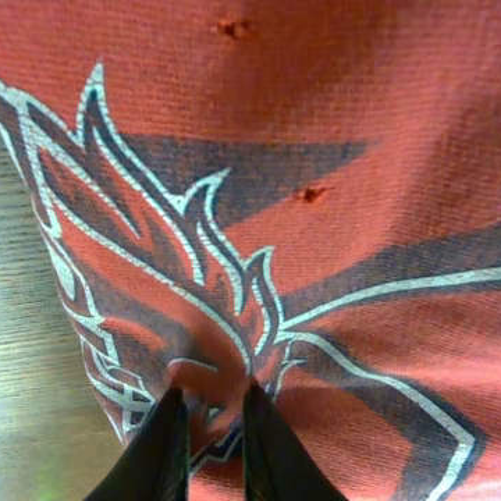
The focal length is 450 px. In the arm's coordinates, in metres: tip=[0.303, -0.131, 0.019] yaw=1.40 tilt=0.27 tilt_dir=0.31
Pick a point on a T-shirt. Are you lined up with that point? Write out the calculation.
T-shirt: at (344, 180)
Where the gripper would land: (214, 400)
Gap right in the picture ~ 0.023 m
Gap up in the picture ~ 0.048 m
Picture right, in the arm's axes = (cos(yaw), sin(yaw)) = (cos(1.40), sin(1.40)) = (0.170, 0.985)
Picture up, in the arm's axes = (-sin(yaw), cos(yaw)) = (-0.985, 0.170)
Move = gap right * picture right + gap up * picture up = 0.023 * (0.170, 0.985) + 0.048 * (-0.985, 0.170) = (-0.043, 0.031) m
Goal = tip + move = (0.303, -0.131) + (-0.043, 0.031) = (0.260, -0.100) m
Length of the move = sqrt((-0.043)**2 + 0.031**2) = 0.053 m
Lined up (within 0.02 m)? 0.053 >= 0.02, so no
